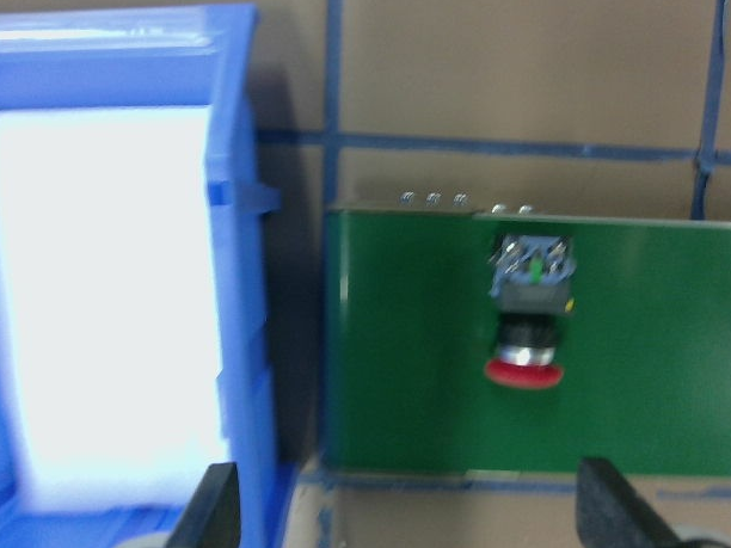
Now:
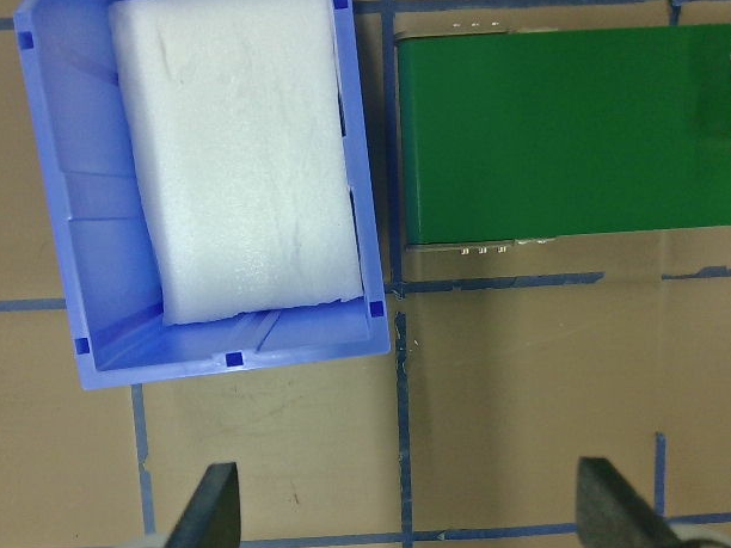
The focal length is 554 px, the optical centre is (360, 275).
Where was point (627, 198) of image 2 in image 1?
[614, 436]
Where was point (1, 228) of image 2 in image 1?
out of view
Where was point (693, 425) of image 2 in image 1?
out of view
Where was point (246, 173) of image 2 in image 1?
[133, 344]
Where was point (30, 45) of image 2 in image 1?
out of view
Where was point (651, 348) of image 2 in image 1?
out of view
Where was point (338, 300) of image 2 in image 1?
hidden
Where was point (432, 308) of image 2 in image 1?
[366, 507]
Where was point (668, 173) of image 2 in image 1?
[671, 408]
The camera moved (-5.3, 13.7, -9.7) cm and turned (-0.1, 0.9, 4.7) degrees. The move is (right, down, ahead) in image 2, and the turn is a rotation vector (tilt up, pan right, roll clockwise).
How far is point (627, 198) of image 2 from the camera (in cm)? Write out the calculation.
Same point in image 1: (614, 436)
Lens distortion: small
With the camera's turn undone = (614, 436) rotated by (0.1, -0.9, -4.7) degrees = (616, 413)
Disparity in y = 413 - 198 = 215 px
Pixels from centre = 413 - 275 = 138 px
Depth = (focal length × move down - pixels from centre × move ahead) / disparity = (554 × 13.7 - 138 × (-9.7)) / 215 = (7589.8 - (-1338.6)) / 215 = 8928.4 / 215 = 41.5 cm
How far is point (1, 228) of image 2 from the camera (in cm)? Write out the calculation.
Same point in image 1: out of view, so can't triangulate
Estimated depth ≈ 47.9 cm
